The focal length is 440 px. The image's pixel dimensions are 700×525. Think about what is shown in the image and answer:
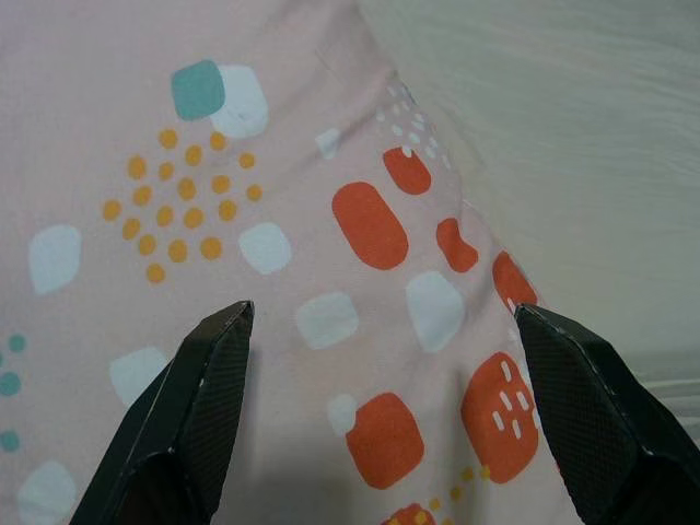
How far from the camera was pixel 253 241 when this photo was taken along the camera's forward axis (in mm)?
152

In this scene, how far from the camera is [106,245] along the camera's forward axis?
14.4 cm

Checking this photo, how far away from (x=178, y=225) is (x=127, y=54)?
78mm

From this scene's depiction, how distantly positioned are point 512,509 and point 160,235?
0.160 metres

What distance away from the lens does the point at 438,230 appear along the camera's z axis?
18.1cm

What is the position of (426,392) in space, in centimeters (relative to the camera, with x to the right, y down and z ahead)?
(2.8, 4.9, 16.1)

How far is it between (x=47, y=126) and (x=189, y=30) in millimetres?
67

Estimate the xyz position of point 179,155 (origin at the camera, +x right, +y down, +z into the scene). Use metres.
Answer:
(-0.060, -0.036, 0.157)

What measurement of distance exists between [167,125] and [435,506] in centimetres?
16.6

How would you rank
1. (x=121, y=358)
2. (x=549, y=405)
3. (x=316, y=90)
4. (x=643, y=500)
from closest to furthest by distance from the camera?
(x=643, y=500) → (x=549, y=405) → (x=121, y=358) → (x=316, y=90)

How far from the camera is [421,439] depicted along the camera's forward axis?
0.514ft

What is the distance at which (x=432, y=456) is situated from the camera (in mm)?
157

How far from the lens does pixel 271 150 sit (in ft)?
0.541

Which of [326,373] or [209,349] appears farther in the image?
[326,373]

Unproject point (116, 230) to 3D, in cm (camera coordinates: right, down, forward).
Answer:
(-7.6, -0.9, 14.6)

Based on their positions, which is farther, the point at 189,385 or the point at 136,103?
the point at 136,103

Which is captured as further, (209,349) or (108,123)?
(108,123)

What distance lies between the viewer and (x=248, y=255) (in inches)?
5.93

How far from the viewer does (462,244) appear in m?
0.185

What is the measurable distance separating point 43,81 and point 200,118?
60mm

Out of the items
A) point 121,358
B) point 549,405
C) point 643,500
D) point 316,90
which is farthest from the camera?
point 316,90

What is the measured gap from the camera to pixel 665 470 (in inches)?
2.54

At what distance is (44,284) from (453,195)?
0.159 metres
